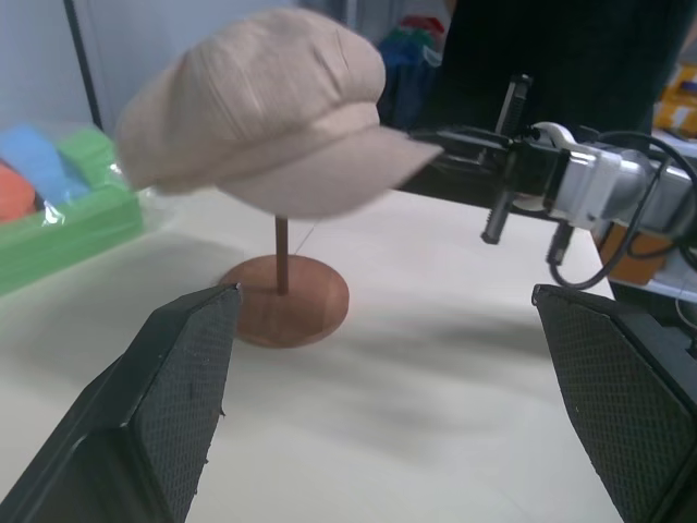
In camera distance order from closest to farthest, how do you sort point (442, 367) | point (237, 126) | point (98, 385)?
point (98, 385) → point (237, 126) → point (442, 367)

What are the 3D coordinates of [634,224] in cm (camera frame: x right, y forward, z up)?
(20.1, 29.9, 2.7)

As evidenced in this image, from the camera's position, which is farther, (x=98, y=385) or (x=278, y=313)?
(x=278, y=313)

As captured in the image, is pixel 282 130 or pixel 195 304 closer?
pixel 195 304

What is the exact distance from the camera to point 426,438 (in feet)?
1.083

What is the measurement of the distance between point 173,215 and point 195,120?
13.59 inches

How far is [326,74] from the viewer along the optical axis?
26.3cm

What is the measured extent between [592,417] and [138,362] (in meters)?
0.079

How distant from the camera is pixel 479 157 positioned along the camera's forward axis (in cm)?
30.4

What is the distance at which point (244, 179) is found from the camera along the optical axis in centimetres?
28.5

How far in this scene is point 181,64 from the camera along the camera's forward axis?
0.870 ft

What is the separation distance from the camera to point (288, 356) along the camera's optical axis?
1.258 ft

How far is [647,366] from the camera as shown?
6.6cm

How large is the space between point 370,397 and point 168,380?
30.9 centimetres

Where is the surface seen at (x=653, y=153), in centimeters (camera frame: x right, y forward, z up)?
(23.3, 32.3, 8.4)

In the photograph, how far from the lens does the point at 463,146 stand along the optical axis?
0.301 metres

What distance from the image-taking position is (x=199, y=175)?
29.1 cm

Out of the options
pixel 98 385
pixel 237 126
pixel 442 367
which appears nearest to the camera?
pixel 98 385

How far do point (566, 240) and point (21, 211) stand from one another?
1.778ft

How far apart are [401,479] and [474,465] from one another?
0.058 m

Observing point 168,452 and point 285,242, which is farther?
point 285,242

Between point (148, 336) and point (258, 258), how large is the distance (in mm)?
432

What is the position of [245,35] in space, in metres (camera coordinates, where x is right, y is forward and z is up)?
(-0.063, 0.259, 0.139)
